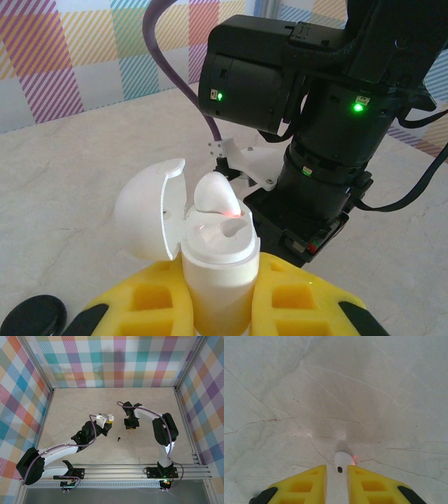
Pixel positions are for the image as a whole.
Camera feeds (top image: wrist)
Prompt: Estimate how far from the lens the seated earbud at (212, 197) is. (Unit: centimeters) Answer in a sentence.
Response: Along the camera's viewing axis, the seated earbud at (212, 197) is 8.4 centimeters out.

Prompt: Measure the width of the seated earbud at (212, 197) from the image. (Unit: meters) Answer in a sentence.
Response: To fit around the seated earbud at (212, 197), the fingers should spread 0.012 meters.

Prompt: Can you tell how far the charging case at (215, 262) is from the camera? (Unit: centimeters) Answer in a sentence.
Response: From where the picture was taken, the charging case at (215, 262) is about 6.5 centimeters away.

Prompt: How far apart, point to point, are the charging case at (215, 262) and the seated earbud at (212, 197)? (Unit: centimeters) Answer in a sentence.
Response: A string stretched from the charging case at (215, 262) to the seated earbud at (212, 197) would measure 2.4 centimeters.

